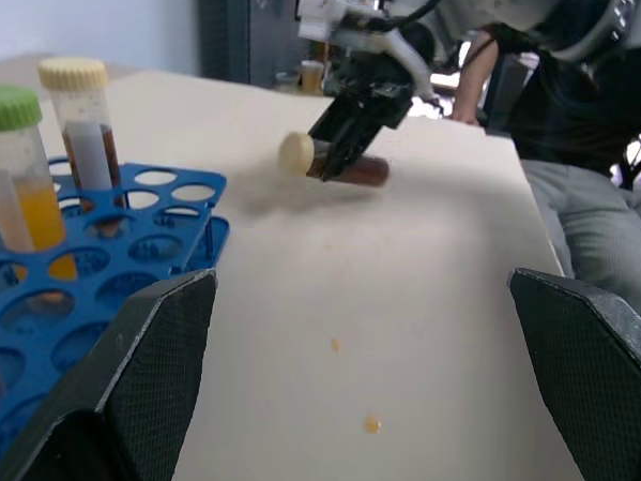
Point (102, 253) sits 8.5 inches from the camera.
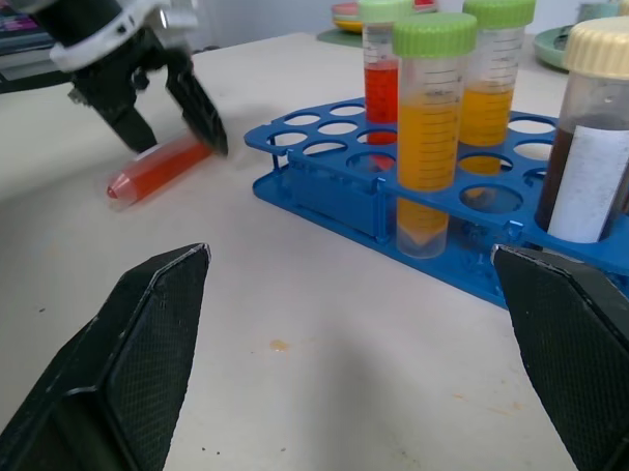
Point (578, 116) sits 5.3 inches from the camera.
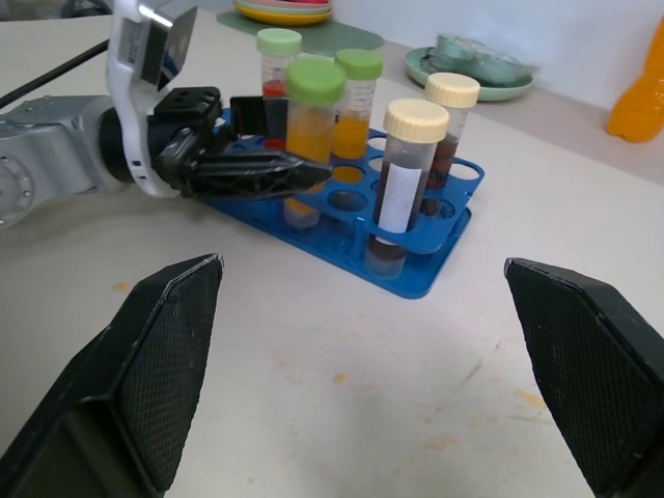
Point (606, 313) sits 2.7 inches from the camera.
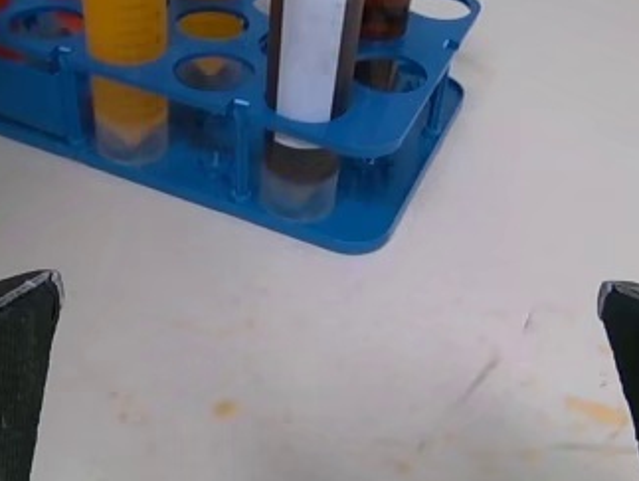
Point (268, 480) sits 7.9 inches from the camera.
